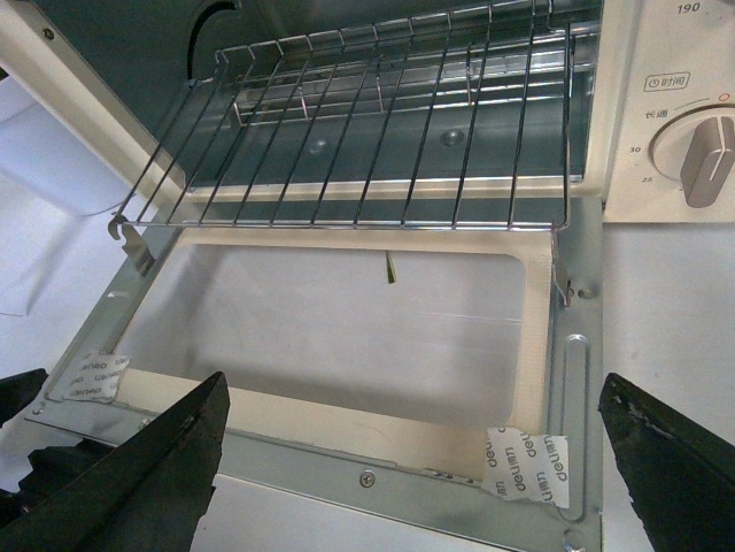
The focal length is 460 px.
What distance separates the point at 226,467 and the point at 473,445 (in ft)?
0.36

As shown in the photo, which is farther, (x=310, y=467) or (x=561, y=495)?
(x=310, y=467)

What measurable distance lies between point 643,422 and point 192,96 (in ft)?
1.11

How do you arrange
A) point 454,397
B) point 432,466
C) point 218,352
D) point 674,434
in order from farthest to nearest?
point 218,352, point 454,397, point 432,466, point 674,434

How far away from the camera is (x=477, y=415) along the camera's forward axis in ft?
0.74

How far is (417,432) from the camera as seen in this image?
189 mm

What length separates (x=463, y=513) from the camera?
0.543ft

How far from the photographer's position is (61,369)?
0.27 metres

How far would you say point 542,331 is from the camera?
0.20 m

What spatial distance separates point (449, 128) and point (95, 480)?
28.8cm

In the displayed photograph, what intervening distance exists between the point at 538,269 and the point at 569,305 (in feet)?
0.07

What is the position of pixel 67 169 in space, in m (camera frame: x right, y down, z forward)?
(-0.243, -0.091, 0.367)

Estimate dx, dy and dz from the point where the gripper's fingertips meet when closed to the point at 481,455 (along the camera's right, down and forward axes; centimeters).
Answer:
(3.6, 4.5, 7.6)

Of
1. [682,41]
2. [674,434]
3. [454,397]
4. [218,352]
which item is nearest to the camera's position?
[674,434]

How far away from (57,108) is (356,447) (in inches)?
9.65

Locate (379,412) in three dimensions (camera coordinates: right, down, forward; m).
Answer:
(0.006, 0.069, 0.240)

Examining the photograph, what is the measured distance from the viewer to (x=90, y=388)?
0.25 metres

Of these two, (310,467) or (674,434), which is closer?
(674,434)

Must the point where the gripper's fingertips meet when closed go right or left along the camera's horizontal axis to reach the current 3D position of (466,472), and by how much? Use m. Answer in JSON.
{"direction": "right", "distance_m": 0.030}

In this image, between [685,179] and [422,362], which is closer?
[685,179]

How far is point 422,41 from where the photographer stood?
33.9 cm

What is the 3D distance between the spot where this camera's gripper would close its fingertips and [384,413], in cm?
14.6

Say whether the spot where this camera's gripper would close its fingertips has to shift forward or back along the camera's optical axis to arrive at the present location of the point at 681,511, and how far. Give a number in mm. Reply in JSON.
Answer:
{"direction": "back", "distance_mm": 23}

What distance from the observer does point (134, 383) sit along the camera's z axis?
0.813ft

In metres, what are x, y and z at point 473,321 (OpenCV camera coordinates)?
(0.058, 0.022, 0.251)

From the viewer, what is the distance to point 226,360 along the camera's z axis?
0.29 meters

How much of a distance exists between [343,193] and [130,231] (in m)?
0.14
